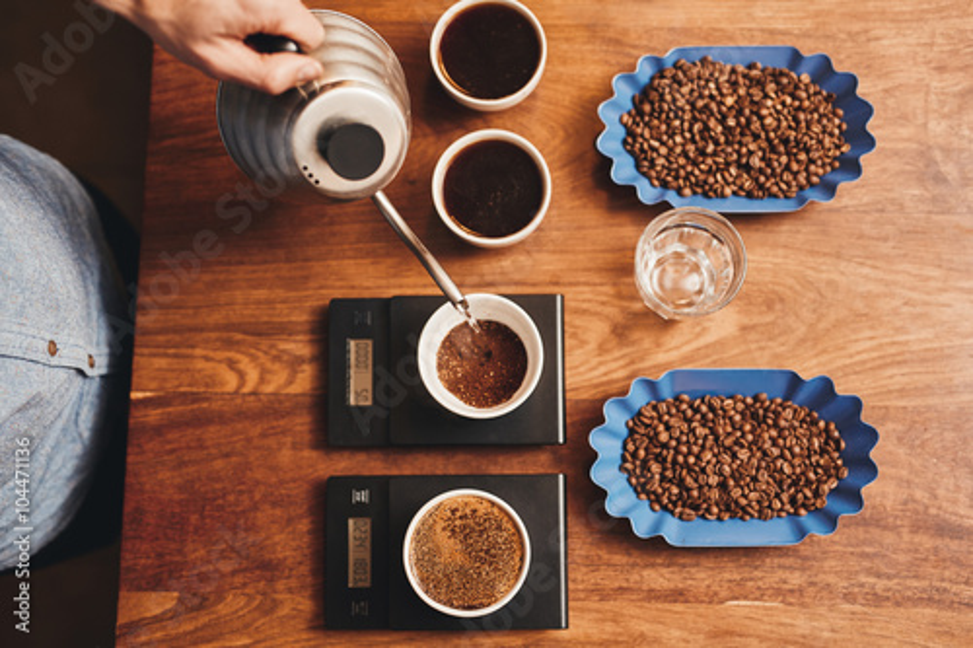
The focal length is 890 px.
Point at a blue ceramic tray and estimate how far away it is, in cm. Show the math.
Pixel: (734, 528)
Opposite edges: (592, 466), (874, 446)
Apparent size = sqrt((874 - 592)^2 + (466 - 446)^2) = 283 px
True size ≈ 22.7 cm
Depth = focal length * true size / apparent size = 890 * 22.7 / 283 = 71.4 cm
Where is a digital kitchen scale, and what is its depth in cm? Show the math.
Pixel: (382, 553)
Opposite edges: (325, 553), (565, 551)
Apparent size = sqrt((565 - 325)^2 + (553 - 551)^2) = 240 px
True size ≈ 19.3 cm
Depth = focal length * true size / apparent size = 890 * 19.3 / 240 = 71.6 cm
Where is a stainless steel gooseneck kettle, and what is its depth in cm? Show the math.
Pixel: (333, 127)
Opposite edges: (290, 45), (466, 314)
Apparent size = sqrt((466 - 290)^2 + (314 - 45)^2) = 321 px
True size ≈ 21.0 cm
Depth = focal length * true size / apparent size = 890 * 21.0 / 321 = 58.2 cm
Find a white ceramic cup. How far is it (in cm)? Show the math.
Pixel: (409, 557)
Opposite edges: (440, 612), (491, 493)
Apparent size = sqrt((491 - 440)^2 + (612 - 493)^2) = 129 px
True size ≈ 9.6 cm
Depth = focal length * true size / apparent size = 890 * 9.6 / 129 = 66.2 cm
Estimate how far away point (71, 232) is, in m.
0.763
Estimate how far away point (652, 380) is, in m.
0.715
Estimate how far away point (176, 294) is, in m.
0.752
